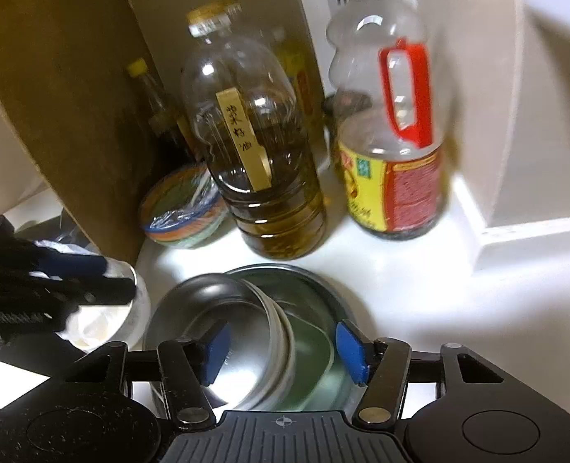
Operator: which one closer to camera, the spot at pixel (399, 113) or the spot at pixel (387, 229)?
Robot: spot at pixel (399, 113)
Operator: Measure how far the spot at pixel (509, 194) and the spot at pixel (275, 431) are from each other. I need it in cm. Leave out the unit.
Robot: 29.5
Operator: Need depth of the spot at pixel (189, 61) from the camera. I need it in cm. Leave out the unit.
Robot: 23.6
Operator: how much deeper in the frame is the spot at pixel (509, 194) than the spot at pixel (275, 431)
I need it in cm. Leave out the unit.
Robot: 18.5
Operator: Guess how far the spot at pixel (452, 175) is from the lens. I need it in cm. Leave out the unit.
Robot: 32.4
Operator: Checking: how far is the spot at pixel (402, 442) from the spot at pixel (387, 229)? I need it in cm. Leave out the unit.
Robot: 30.7
Operator: Give me the range from the camera to the spot at pixel (402, 442). I need it in cm. Leave out the unit.
Robot: 4.7
Operator: Please estimate how far the spot at pixel (452, 175) lies from the spot at pixel (189, 61). I need it in cm. Leave out the unit.
Robot: 30.9
